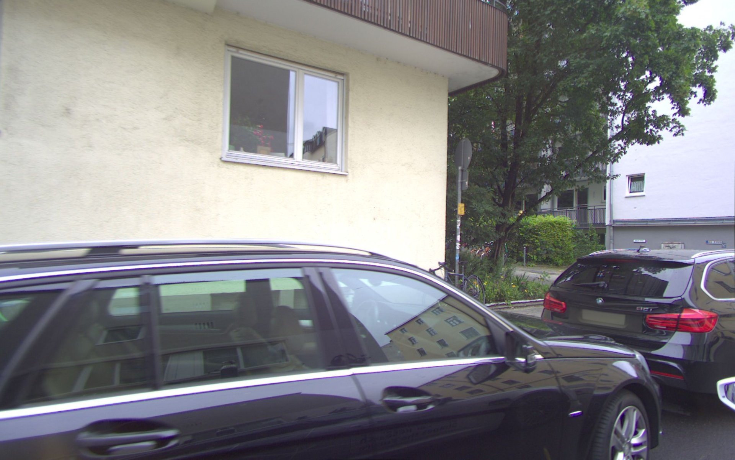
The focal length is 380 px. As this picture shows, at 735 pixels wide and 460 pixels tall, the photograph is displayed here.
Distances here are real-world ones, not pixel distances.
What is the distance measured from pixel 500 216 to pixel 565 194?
19.7 m

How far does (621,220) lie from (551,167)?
1338 centimetres

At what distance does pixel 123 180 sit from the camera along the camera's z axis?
4461mm

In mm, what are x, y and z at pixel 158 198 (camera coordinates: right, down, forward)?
(-2598, -399, 4628)

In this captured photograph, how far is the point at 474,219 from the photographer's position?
9.17 metres

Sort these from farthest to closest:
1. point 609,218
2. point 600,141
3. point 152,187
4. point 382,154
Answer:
point 609,218
point 600,141
point 382,154
point 152,187

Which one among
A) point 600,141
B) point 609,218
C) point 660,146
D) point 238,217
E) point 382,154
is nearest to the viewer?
point 238,217

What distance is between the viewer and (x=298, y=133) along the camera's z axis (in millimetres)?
5668

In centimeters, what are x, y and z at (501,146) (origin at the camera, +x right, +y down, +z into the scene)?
(351, -221, 1009)

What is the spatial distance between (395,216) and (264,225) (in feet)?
7.26

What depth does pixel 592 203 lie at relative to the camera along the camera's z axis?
22.2 m

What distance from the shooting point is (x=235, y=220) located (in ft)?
16.7

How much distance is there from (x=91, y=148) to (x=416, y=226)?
469 centimetres

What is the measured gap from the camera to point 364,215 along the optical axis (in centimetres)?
609

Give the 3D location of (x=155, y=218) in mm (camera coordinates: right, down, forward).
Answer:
(-2625, -167, 4605)

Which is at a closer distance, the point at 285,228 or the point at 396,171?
the point at 285,228

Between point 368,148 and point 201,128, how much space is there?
2.48 metres

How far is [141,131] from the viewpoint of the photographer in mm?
4530

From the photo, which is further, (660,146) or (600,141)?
(660,146)

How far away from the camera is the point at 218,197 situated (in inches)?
195

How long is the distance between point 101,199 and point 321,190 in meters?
2.75

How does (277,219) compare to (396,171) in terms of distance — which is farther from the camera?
(396,171)

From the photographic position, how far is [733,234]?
606 inches
